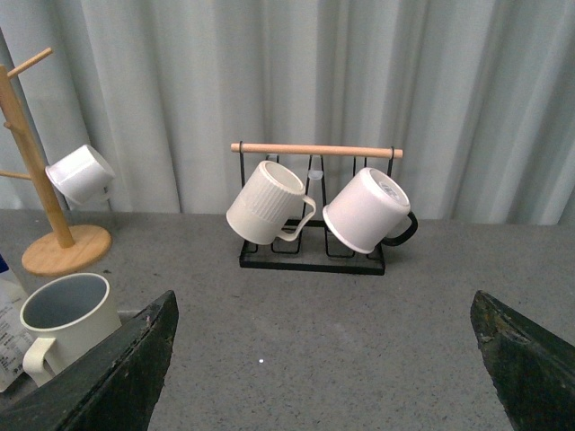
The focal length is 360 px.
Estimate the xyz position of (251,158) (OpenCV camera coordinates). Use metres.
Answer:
(-0.065, -0.108, 0.627)

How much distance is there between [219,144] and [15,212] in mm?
462

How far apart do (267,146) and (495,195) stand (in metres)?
0.445

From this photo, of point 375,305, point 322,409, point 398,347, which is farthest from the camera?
point 375,305

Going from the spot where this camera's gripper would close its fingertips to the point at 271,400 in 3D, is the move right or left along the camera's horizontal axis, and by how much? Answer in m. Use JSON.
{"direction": "left", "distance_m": 0.025}

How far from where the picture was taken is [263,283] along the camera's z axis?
0.532m

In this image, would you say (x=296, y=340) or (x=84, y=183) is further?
(x=84, y=183)

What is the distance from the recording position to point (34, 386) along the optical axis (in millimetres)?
381

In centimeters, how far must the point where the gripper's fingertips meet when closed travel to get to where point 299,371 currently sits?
33.8

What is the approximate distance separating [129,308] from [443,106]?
59.0 centimetres

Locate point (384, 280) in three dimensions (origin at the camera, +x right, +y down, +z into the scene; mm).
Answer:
(144, 91, 538)

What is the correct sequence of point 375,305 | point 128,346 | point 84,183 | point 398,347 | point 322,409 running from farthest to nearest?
point 84,183 > point 375,305 > point 398,347 > point 322,409 > point 128,346

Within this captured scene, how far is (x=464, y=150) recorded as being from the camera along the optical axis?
0.643 meters

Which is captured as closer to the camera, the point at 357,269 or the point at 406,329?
the point at 406,329

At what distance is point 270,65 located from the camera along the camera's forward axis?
597mm

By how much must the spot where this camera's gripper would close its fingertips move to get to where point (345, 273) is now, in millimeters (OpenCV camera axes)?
(80, 60, 451)

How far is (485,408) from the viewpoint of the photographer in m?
0.363

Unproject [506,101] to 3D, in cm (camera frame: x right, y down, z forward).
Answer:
(37.1, -20.1, 60.3)

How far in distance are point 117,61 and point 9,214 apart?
1.368ft

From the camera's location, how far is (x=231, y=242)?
62.5 centimetres

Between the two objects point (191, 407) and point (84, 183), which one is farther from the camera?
point (84, 183)

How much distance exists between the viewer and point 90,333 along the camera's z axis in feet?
1.142

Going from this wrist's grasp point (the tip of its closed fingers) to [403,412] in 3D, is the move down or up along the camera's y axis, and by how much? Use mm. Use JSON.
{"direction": "down", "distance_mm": 174}

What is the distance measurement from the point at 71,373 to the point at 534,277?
0.634 metres

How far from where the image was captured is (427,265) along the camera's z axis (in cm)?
56.9

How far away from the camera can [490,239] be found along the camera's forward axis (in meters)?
0.637

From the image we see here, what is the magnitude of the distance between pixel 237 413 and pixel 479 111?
1.967ft
